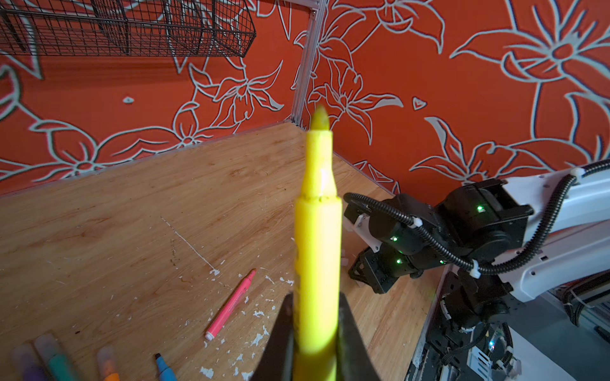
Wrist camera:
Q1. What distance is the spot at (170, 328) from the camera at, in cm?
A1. 32.7 cm

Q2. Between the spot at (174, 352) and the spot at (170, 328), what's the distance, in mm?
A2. 33 mm

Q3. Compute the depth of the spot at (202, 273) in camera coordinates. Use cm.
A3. 39.5 cm

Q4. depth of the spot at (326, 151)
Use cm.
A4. 6.2 cm

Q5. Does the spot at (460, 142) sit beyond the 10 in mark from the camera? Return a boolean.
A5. true

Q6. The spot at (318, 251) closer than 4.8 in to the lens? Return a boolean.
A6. true

